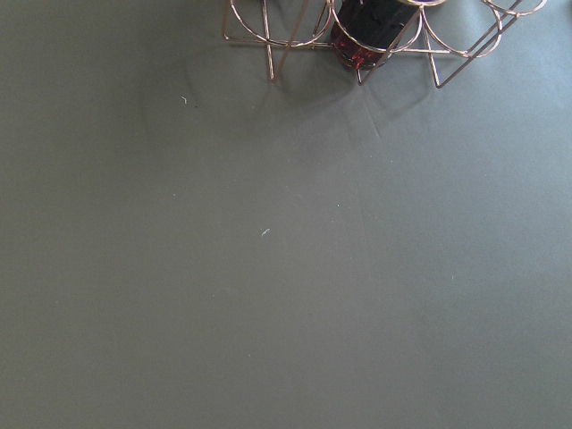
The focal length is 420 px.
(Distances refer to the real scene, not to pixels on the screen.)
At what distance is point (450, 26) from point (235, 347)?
415mm

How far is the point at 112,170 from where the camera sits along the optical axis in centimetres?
33.9

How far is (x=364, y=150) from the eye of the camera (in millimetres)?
403

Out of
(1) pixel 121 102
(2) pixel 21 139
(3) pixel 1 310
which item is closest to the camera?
(3) pixel 1 310

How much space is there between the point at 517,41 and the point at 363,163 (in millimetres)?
269

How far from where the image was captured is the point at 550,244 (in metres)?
0.432

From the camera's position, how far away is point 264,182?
0.370 meters

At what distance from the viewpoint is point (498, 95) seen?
46.3 cm

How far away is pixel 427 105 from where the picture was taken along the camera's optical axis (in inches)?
17.12

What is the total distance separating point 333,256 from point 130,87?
0.757ft

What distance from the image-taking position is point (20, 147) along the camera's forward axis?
326mm

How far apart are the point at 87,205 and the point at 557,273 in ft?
1.480

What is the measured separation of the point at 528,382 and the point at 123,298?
1.214 feet

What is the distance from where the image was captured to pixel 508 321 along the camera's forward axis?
0.398m

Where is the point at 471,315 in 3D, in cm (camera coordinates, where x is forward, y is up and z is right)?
(38.9, -9.3, 17.3)

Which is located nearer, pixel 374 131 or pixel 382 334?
pixel 382 334

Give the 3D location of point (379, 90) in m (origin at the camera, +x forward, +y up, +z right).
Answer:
(0.424, 0.129, 0.095)

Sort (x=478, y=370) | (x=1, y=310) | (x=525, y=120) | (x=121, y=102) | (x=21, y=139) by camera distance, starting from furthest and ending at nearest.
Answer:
(x=525, y=120) > (x=478, y=370) > (x=121, y=102) > (x=21, y=139) > (x=1, y=310)

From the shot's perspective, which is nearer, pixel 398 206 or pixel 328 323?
pixel 328 323

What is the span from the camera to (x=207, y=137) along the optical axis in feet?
1.203

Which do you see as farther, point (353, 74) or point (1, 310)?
point (353, 74)

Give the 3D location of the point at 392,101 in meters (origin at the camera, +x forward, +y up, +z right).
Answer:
(0.425, 0.118, 0.109)

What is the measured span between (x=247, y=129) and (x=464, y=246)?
0.778 feet
